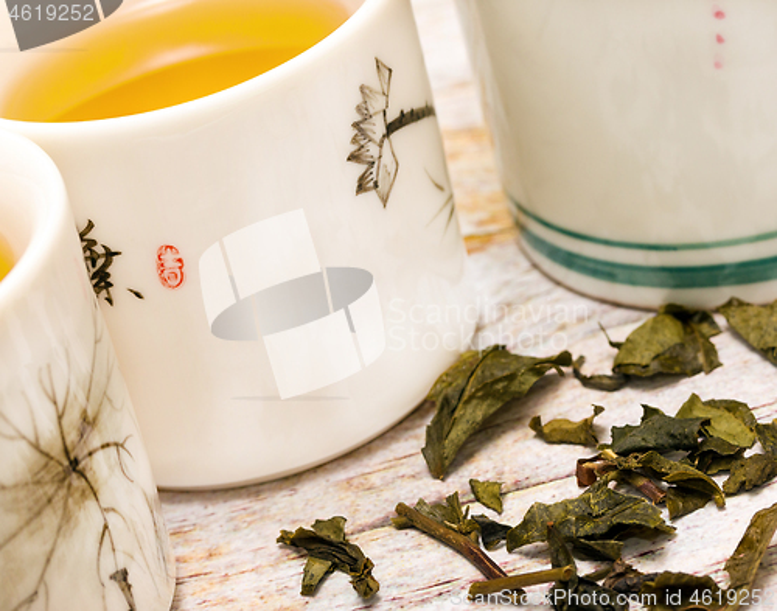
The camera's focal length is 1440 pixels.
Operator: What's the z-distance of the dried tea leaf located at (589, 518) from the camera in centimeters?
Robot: 18.0 centimetres.
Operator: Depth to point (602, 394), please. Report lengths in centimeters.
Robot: 20.5 centimetres.
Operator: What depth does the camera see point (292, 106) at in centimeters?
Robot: 17.6 centimetres.
